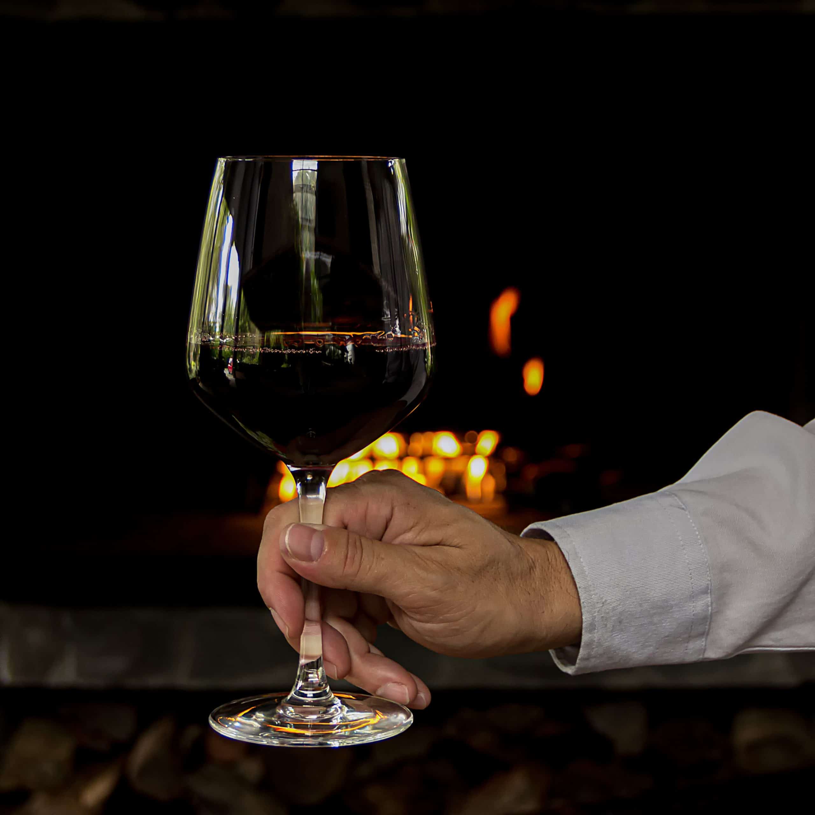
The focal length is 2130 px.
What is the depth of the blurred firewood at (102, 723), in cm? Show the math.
Edges: (61, 717), (137, 717)
True span: about 6.4 cm
Span in the image = 137 - 61 = 76 px
Distance = focal length * true span / span in the image = 2130 * 6.4 / 76 = 179.4 cm
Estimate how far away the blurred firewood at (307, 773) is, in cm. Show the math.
Edges: (262, 756), (352, 756)
True span: about 7.0 cm
Span in the image = 352 - 262 = 90 px
Distance = focal length * true span / span in the image = 2130 * 7.0 / 90 = 165.7 cm
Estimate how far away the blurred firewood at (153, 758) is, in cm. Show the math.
Edges: (164, 717), (165, 800)
True span: about 6.7 cm
Span in the image = sqrt((165 - 164)^2 + (800 - 717)^2) = 83 px
Distance = focal length * true span / span in the image = 2130 * 6.7 / 83 = 171.9 cm
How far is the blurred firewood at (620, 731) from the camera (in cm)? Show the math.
Edges: (585, 716), (647, 716)
True span: about 5.3 cm
Span in the image = 647 - 585 = 62 px
Distance = focal length * true span / span in the image = 2130 * 5.3 / 62 = 182.1 cm
